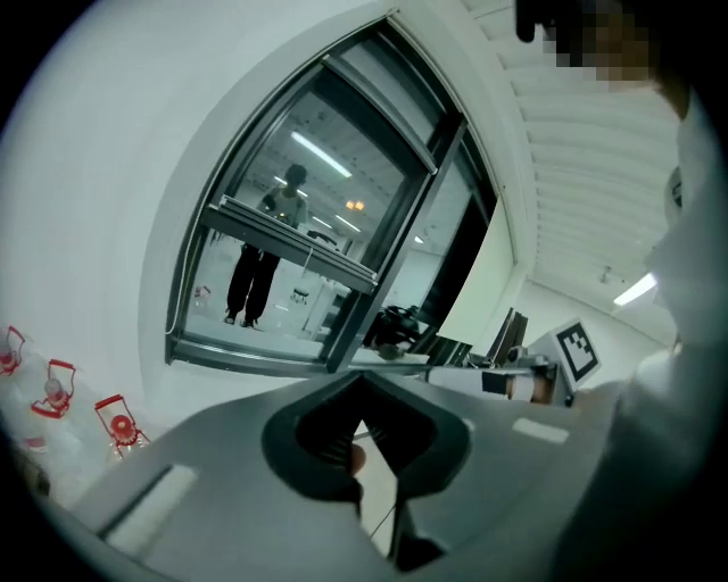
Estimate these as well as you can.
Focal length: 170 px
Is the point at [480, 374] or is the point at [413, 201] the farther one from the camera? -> point at [413, 201]
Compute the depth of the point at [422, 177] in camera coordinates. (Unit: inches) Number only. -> 32.2
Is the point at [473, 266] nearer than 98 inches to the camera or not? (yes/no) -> Yes
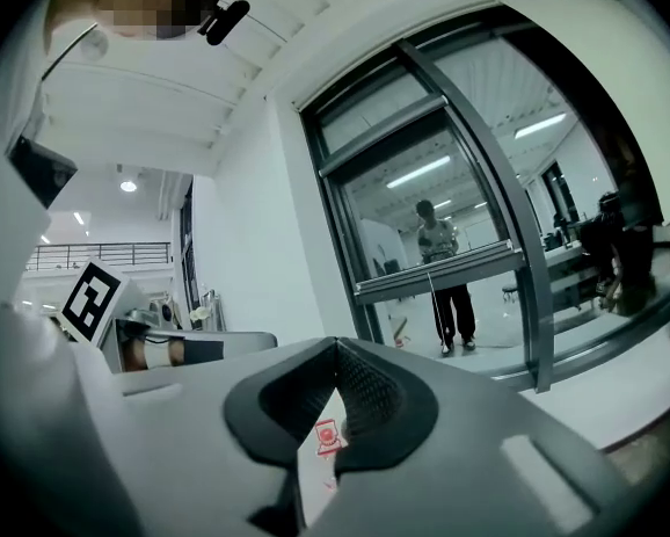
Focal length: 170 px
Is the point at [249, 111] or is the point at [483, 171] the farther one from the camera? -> point at [249, 111]
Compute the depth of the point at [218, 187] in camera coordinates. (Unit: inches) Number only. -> 56.9
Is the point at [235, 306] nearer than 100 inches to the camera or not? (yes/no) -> Yes
